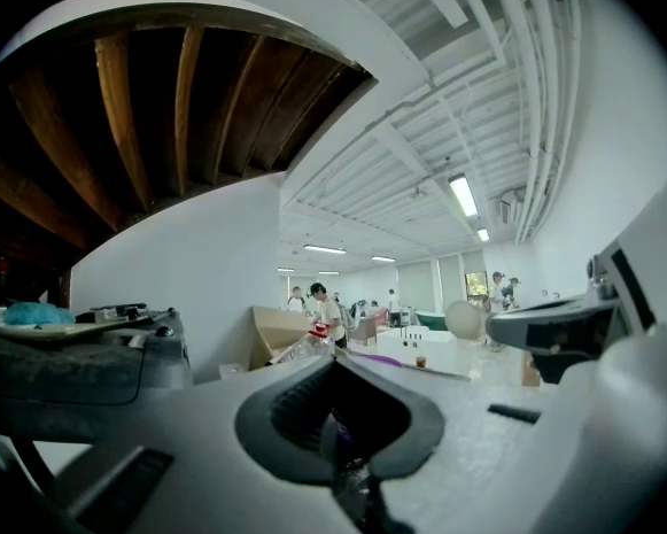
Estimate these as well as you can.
**How far is the spot at x=262, y=194 away from the spot at x=348, y=217 in feet? No need to be exact. Use a full sentence.**
distance from the spot at x=262, y=194 to the spot at x=348, y=217 is roughly 6ft

**What distance is the spot at x=266, y=257 from the camera at in feet? No need to be exact. Use a full sentence.**
The distance from the camera to the spot at x=266, y=257 is 5ft.

**What's the depth to the spot at x=435, y=300 in feet? No need to be exact. Use a full sentence.**
As far as I can tell, the spot at x=435, y=300 is 15ft from the camera.

